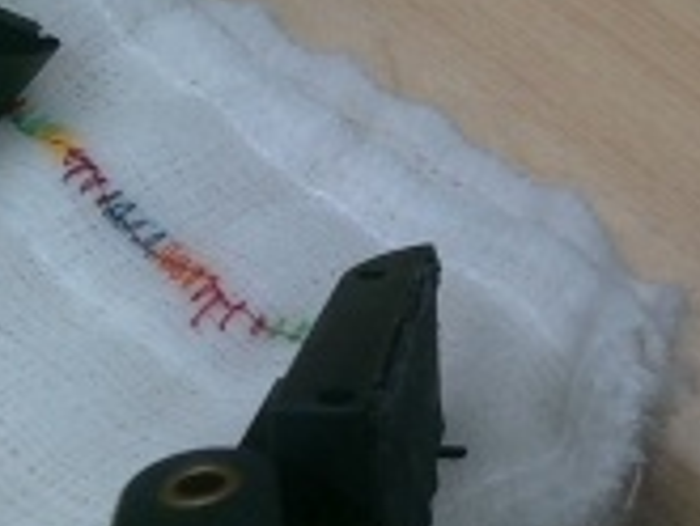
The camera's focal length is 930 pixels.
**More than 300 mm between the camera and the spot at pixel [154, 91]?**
No.

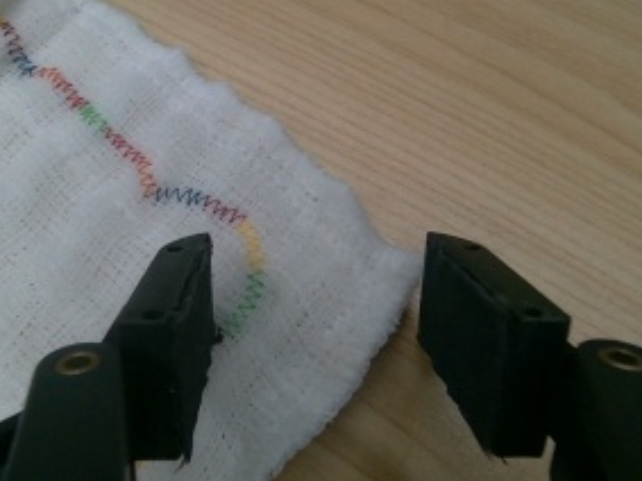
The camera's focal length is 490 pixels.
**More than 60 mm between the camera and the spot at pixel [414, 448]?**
Yes.

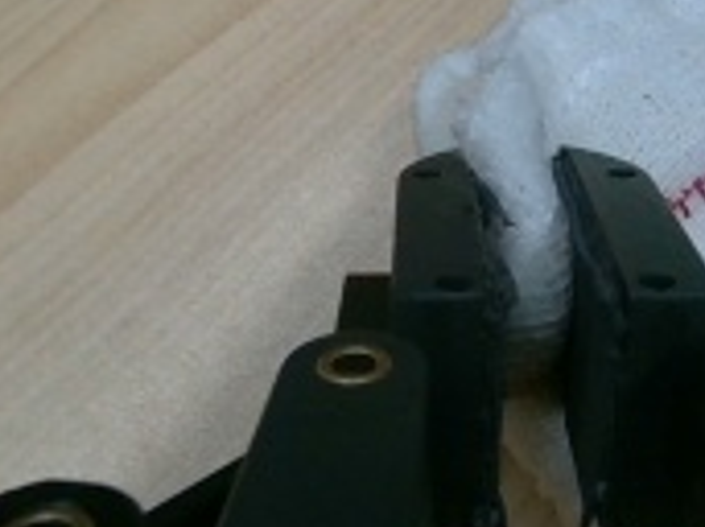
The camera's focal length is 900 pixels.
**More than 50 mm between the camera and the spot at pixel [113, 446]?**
Yes.

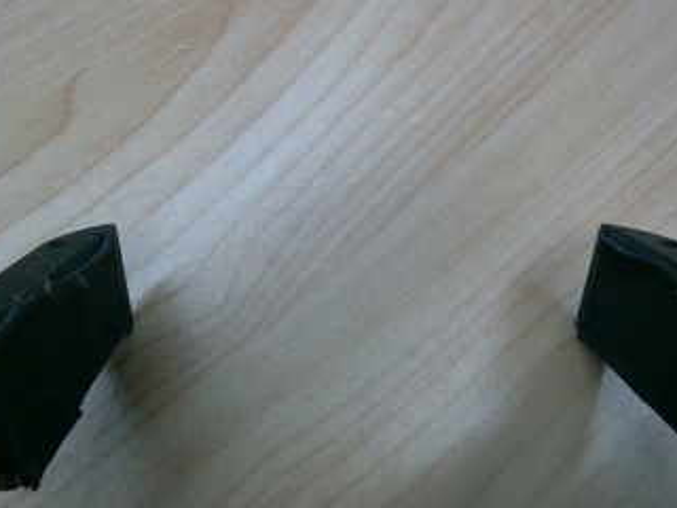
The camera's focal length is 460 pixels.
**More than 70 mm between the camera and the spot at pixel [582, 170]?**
Yes.

